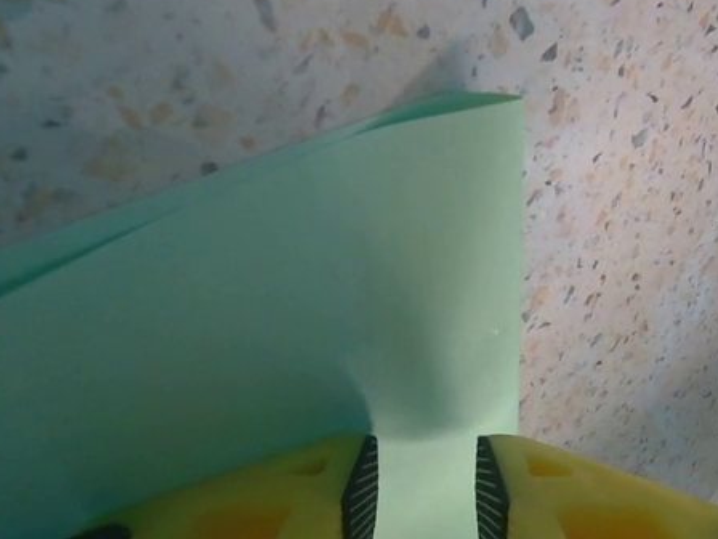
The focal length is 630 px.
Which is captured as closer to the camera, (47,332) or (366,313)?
(47,332)

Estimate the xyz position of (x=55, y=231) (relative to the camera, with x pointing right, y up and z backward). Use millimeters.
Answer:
(-26, 3, -56)

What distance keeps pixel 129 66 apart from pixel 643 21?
0.251ft

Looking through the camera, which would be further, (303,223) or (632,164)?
(632,164)

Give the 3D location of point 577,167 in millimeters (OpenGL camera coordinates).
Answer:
(35, 16, -97)

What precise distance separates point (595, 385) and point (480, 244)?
6.6cm

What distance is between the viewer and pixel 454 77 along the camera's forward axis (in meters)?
0.074

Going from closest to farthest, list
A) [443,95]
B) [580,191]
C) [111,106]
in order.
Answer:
1. [111,106]
2. [443,95]
3. [580,191]

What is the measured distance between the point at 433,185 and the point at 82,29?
1.65 inches

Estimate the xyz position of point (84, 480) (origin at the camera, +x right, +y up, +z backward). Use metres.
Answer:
(-0.028, -0.021, -0.067)

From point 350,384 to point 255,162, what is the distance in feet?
0.112

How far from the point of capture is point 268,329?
0.072 m

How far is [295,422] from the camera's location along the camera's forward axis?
81 millimetres

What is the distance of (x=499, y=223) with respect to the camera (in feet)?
0.288

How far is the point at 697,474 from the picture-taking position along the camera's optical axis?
22.0cm

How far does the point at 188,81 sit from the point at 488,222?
0.150 ft

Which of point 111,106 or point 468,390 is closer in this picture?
point 111,106

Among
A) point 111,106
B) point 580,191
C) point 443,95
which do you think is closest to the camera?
point 111,106

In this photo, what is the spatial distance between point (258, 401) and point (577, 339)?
7.2 cm

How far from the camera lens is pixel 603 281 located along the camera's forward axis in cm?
11.7

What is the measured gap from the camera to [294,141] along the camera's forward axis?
0.215 feet

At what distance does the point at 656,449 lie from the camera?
180 mm

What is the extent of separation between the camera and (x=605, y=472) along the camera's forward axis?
0.242ft
